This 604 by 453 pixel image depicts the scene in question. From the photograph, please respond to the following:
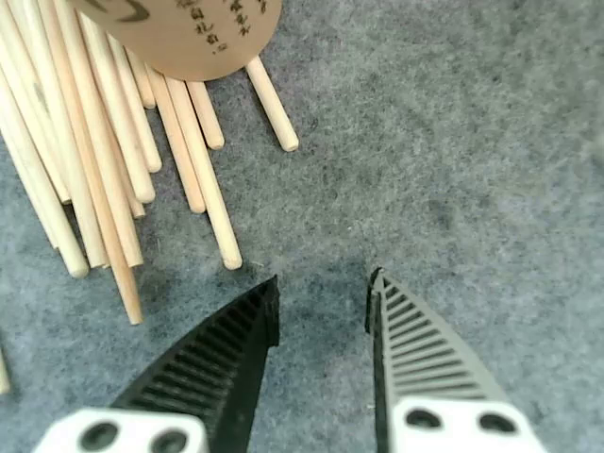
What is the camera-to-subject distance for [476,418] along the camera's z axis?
0.243 ft

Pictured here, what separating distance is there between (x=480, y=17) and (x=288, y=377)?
0.148 metres

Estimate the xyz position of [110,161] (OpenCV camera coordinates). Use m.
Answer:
(-0.062, -0.020, 0.146)

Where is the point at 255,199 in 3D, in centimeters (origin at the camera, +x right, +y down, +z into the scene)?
(-1.4, -0.8, 15.7)

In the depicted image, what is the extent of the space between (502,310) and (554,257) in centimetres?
2.7

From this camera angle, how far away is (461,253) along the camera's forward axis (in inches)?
6.20

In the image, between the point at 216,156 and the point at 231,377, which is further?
the point at 216,156

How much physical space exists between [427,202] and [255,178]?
2.49 inches

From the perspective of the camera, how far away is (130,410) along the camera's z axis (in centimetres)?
8.3

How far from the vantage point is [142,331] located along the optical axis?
0.160 metres

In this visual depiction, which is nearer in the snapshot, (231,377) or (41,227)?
(231,377)

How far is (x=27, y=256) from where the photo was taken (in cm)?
16.1

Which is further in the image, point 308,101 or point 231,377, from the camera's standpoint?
point 308,101

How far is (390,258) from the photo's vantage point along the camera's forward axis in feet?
0.518

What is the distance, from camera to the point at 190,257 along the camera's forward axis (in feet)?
0.520

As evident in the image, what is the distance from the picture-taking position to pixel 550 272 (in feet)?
0.513

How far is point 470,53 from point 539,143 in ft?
0.134

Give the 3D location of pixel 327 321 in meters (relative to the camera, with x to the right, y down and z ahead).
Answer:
(0.012, 0.037, 0.159)

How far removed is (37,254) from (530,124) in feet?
0.613

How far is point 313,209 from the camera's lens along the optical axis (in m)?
0.157

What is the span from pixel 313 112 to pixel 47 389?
144mm
